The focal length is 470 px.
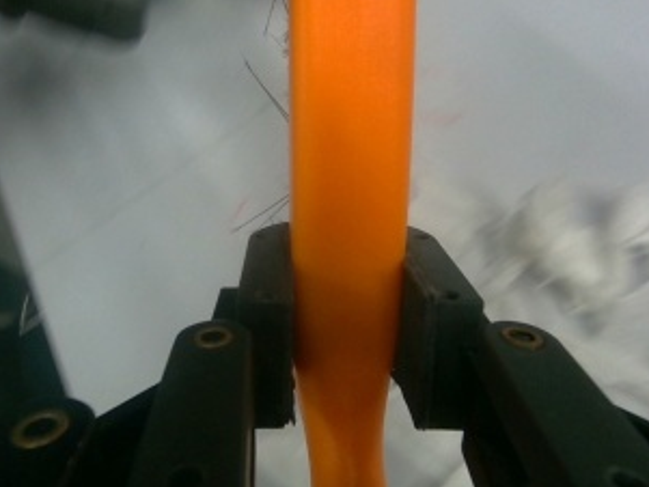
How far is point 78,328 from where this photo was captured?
229mm

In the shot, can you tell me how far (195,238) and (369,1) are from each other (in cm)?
17.0

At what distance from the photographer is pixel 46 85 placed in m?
0.273

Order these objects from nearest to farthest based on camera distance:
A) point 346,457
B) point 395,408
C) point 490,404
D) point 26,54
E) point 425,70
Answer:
point 490,404 → point 346,457 → point 395,408 → point 425,70 → point 26,54

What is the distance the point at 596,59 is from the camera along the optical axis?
206 mm

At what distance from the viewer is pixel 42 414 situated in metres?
0.058

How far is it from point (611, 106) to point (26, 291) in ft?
1.010

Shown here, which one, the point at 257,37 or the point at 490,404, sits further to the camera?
the point at 257,37

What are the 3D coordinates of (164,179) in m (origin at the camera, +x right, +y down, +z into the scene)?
(-0.084, -0.033, 0.241)

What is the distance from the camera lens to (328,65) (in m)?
0.079

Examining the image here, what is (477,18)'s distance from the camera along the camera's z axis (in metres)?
0.225

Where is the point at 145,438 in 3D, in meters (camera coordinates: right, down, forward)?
(-0.020, 0.022, 0.051)

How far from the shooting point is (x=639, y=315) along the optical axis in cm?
17.6

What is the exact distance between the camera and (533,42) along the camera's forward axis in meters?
0.215

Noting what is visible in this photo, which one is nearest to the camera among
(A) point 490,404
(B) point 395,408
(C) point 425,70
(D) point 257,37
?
(A) point 490,404

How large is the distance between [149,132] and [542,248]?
20.1 centimetres

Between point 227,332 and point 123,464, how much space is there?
0.023m

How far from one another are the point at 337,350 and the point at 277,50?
0.200 meters

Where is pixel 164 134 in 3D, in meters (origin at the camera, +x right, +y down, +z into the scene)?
(-0.087, -0.059, 0.248)

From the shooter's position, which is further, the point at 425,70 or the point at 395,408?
the point at 425,70

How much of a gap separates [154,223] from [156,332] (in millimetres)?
56

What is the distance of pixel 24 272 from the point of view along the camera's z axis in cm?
25.4

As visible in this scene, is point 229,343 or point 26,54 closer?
point 229,343
